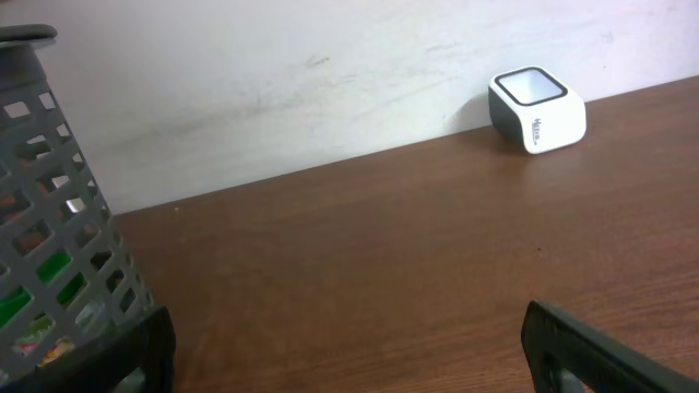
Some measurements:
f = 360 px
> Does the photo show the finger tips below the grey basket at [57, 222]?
Yes.
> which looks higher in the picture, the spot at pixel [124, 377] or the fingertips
The fingertips are higher in the picture.
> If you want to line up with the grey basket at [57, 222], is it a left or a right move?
Should be left.
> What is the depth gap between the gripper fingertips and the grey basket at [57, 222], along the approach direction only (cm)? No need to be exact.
It's 13cm.
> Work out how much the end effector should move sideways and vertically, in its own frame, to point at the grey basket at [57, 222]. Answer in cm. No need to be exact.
It's 19cm left and 4cm down.
